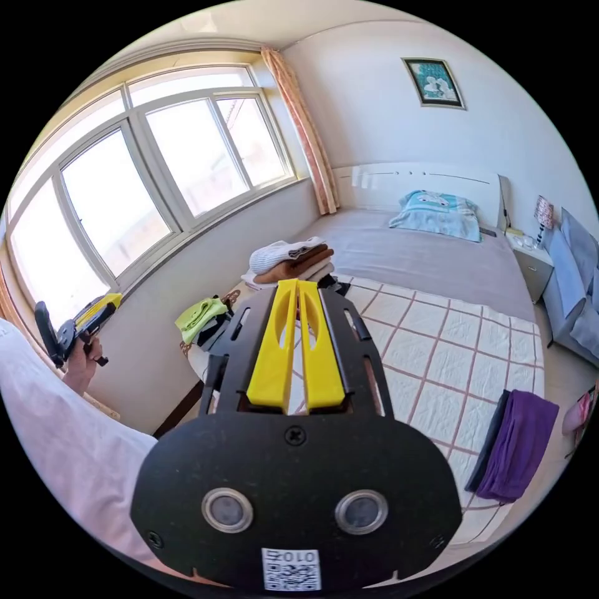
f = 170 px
<question>Please determine how far apart the checked quilt at [448, 349] and the point at [159, 409] are. Round it.</question>
<answer>approx. 2.15 m</answer>
<question>What's the z-distance of the checked quilt at [448, 349] from the camera? Round it.</question>
<answer>approx. 0.54 m</answer>
<question>Distance from camera to the point at [293, 189]: does it exceed 0.9 m?</question>
<answer>yep</answer>
<question>Could you work out the distance between the point at [209, 183] and the point at [192, 219]? Round it.</question>
<answer>approx. 0.41 m</answer>
<question>Estimate the real-world distance between the point at [293, 189] and the point at [175, 306]. Round it.</question>
<answer>approx. 1.67 m</answer>
<question>Tell me if the point at [175, 306] is nearer to the camera than 2 m.</question>
<answer>yep</answer>
<question>So how far away from us is the point at [159, 409] in this picture? Round it.</question>
<answer>approx. 1.13 m</answer>
<question>Compute the depth of the point at [452, 346] in camera coordinates. Round it.</question>
<answer>approx. 0.54 m</answer>
